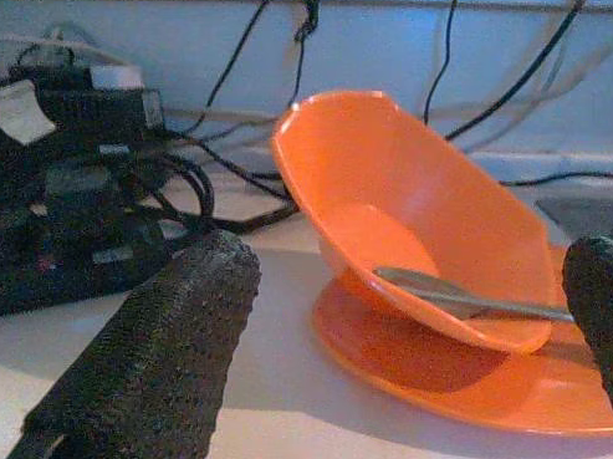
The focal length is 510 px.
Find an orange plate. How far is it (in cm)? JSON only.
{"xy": [391, 198], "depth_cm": 35.5}
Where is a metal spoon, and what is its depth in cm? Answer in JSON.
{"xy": [443, 294], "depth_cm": 29.5}
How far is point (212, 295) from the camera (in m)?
0.081
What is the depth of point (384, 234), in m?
0.338
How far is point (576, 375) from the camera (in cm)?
25.4
